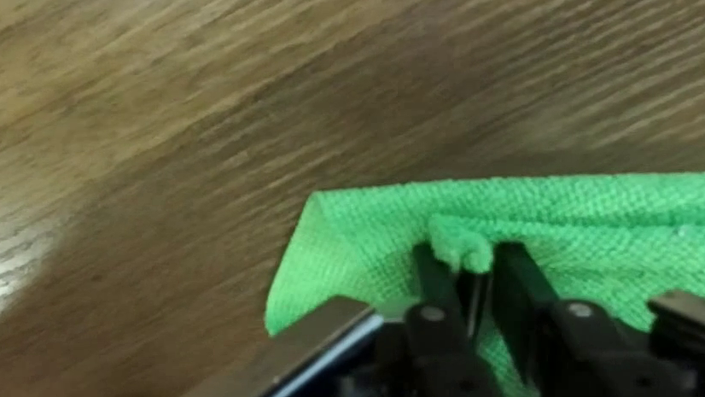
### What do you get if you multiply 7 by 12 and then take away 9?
It comes to 75.

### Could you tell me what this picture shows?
A dark gripper is pinching a fold of a bright green cloth that lies on a brown wood-grain surface.

### What depth would a depth sensor at the camera report for the cloth at (461, 243)? Report lengths in centimeters. Roughly is fine.
Approximately 15 centimeters

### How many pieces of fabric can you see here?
There is one piece of fabric.

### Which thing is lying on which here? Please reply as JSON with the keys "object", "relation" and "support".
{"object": "green cloth", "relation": "on", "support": "wooden surface"}

